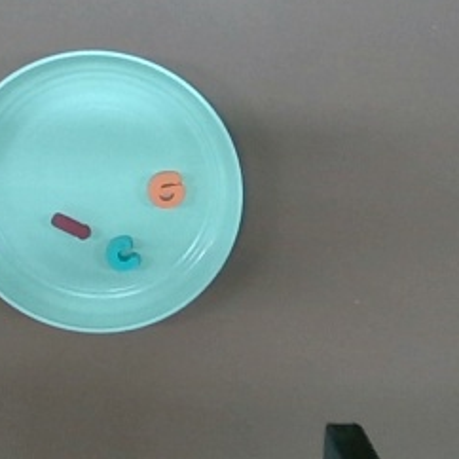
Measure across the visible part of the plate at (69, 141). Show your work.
Real size ≈ 19.4 cm
Edge pixels: (95, 52), (95, 330)
Size in pixels = 330 - 52 = 278 px
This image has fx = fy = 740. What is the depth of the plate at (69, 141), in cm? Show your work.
Distance from the camera = focal length × real size / size in pixels = 740 × 19.4 / 278 = 51.6 cm
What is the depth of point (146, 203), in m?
0.518
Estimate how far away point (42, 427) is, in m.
0.564
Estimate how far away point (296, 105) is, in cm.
50.7
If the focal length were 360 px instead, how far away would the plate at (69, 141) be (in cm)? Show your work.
Distance from the camera = focal length × real size / size in pixels = 360 × 19.4 / 278 = 25.1 cm
